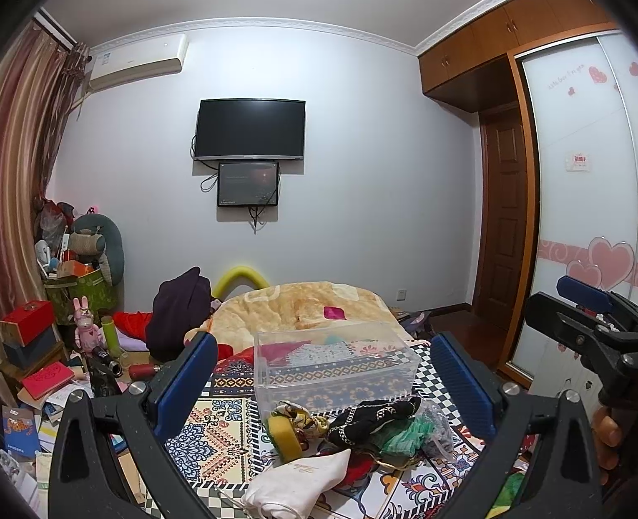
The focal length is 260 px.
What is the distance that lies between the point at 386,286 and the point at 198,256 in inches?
57.07

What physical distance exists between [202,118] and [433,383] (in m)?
1.802

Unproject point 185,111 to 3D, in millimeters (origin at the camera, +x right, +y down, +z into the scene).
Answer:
(-933, -1025, 1387)

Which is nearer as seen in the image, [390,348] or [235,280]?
[390,348]

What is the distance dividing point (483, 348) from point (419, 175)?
1.493 meters

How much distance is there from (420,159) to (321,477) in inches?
86.26

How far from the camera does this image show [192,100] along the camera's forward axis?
4.535 feet

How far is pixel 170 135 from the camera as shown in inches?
54.95

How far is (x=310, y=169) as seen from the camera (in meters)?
1.701

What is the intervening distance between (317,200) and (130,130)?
1.508 metres

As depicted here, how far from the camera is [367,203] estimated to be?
73.11 inches

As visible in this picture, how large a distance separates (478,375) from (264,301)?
0.957m

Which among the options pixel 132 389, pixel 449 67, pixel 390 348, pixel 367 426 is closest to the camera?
pixel 132 389

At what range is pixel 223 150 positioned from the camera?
4.799 feet

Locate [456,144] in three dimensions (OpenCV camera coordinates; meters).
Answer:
(1.287, -1.081, 1.984)

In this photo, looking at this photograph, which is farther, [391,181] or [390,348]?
[391,181]

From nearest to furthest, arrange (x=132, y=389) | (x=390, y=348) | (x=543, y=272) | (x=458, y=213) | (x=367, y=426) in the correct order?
(x=132, y=389) < (x=367, y=426) < (x=390, y=348) < (x=543, y=272) < (x=458, y=213)

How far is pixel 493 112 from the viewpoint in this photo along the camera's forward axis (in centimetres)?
170.3

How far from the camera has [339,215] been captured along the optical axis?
1.818 m

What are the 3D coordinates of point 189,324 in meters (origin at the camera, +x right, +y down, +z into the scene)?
(-0.478, 0.237, 0.840)

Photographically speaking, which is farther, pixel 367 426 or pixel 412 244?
pixel 412 244

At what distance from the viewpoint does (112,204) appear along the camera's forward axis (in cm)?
135.3

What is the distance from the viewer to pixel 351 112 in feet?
5.546
